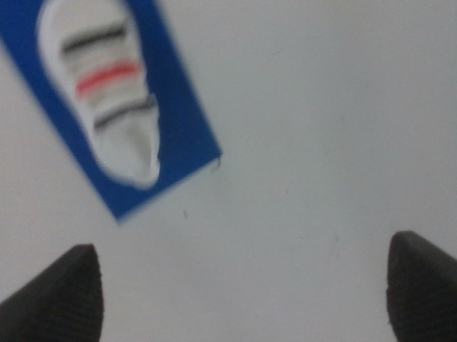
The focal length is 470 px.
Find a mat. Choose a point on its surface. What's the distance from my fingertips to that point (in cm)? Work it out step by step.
Where the fingertips would meet: pixel (250, 277), depth ≈ 11.9 cm
Mat: pixel (175, 113), depth ≈ 35.8 cm
Forward = object depth − fingertip depth = 35.8 − 11.9 = 23.9 cm
Right of the fingertips ≈ -4.9 cm
Down from the fingertips ≈ -6.3 cm
Distance = √(forward² + right² + down²) = √(23.9² + (-4.9)² + (-6.3)²) = 25.2 cm
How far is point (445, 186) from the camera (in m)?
0.60
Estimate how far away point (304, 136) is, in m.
0.44
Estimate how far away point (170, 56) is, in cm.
33.6
